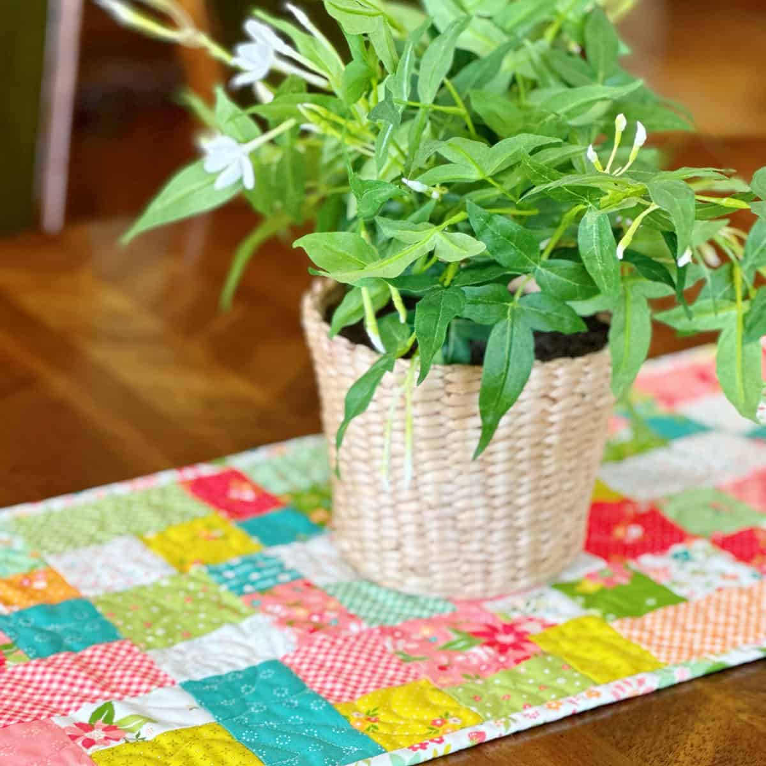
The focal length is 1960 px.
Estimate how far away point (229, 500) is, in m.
1.142
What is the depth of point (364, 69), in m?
0.900
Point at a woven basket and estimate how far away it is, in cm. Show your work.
Position in the image: (449, 487)
Opposite edges: (325, 429), (587, 508)
Span in the image = √((587 - 325)² + (508 - 429)²) = 274 px
True span ≈ 14.0 cm
Distance = focal length × true span / span in the image = 1960 × 14.0 / 274 = 100.1 cm
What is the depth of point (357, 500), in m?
1.025
